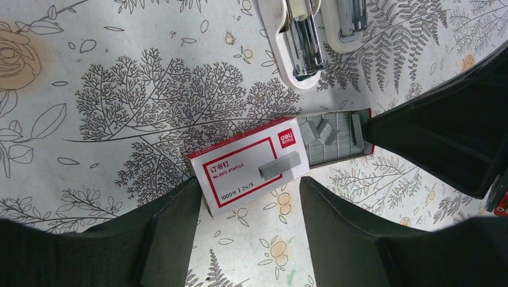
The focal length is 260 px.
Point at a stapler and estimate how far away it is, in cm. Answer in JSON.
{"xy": [348, 14], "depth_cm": 16.5}
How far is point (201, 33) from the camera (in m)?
0.14
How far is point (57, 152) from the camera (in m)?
0.12
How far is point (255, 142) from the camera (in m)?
0.15
